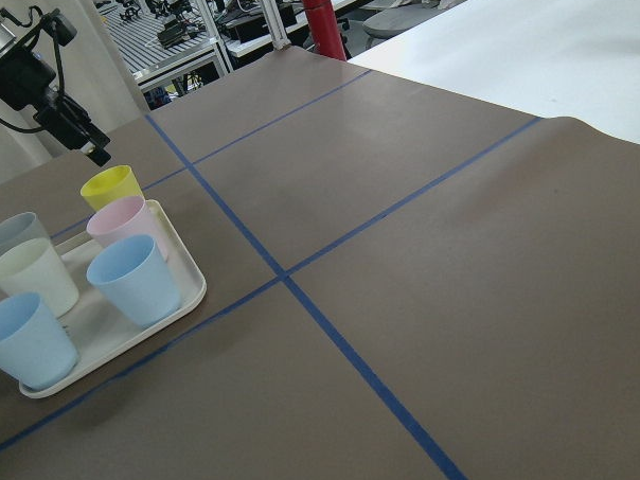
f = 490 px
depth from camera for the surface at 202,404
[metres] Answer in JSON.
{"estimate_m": 0.441}
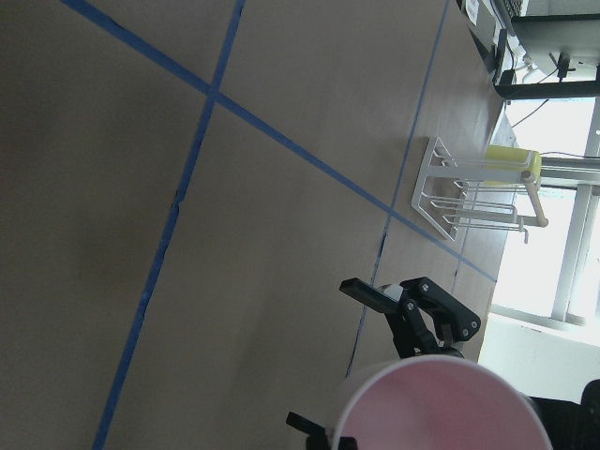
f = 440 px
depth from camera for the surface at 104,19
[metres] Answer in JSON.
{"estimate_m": 0.303}
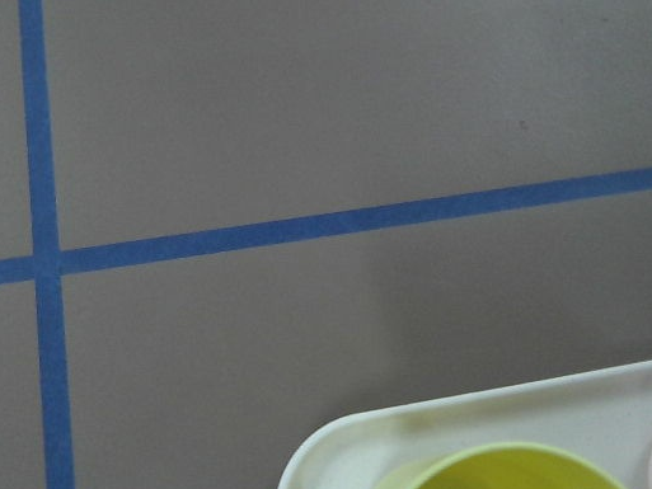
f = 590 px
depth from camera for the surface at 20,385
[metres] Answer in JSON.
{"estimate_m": 0.217}
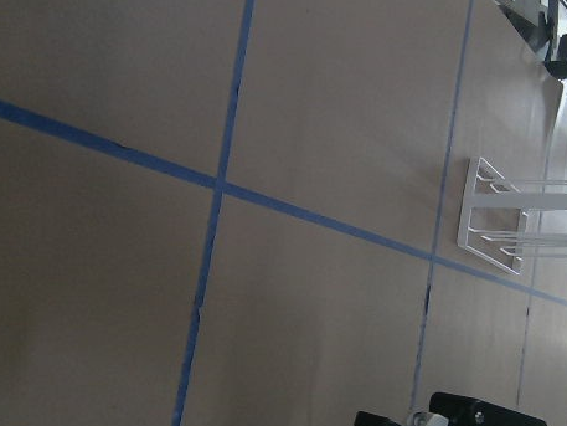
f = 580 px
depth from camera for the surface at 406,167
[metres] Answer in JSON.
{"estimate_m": 0.703}
